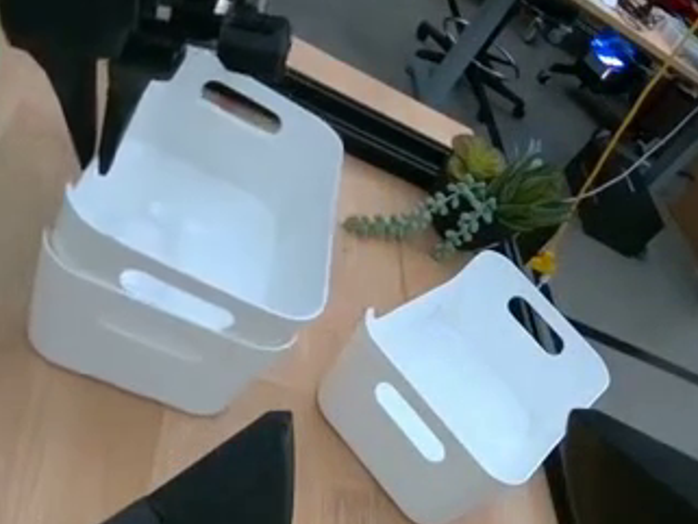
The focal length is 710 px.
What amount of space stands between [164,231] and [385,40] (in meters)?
2.73

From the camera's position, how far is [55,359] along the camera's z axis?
1.214ft

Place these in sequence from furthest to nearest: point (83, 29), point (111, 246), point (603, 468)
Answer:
point (111, 246)
point (83, 29)
point (603, 468)

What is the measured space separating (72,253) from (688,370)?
2.55m

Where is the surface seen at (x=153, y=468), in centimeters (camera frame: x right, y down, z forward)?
(-10.3, 10.9, 36.4)

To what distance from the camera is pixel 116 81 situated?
35.3 centimetres

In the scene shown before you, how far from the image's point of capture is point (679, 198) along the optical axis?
337.9cm

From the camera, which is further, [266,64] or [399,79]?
[399,79]

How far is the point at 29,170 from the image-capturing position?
462mm

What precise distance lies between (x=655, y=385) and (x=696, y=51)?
3.813ft

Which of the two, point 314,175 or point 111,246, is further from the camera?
point 314,175

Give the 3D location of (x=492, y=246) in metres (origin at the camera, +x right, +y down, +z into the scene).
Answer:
(0.137, -0.014, 0.676)

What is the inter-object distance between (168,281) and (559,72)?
3.95m

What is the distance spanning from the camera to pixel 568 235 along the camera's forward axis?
8.826ft

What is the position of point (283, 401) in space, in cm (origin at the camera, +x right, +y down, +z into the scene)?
(-4.1, 8.8, 44.0)

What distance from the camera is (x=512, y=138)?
3.14 m

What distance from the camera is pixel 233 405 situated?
418mm

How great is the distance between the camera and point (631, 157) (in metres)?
3.09

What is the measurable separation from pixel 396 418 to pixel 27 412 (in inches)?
7.88

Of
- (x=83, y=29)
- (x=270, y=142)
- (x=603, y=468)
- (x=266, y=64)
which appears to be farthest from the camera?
(x=270, y=142)

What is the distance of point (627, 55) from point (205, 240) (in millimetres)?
3814

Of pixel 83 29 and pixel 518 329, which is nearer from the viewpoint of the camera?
pixel 83 29

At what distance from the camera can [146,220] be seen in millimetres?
468
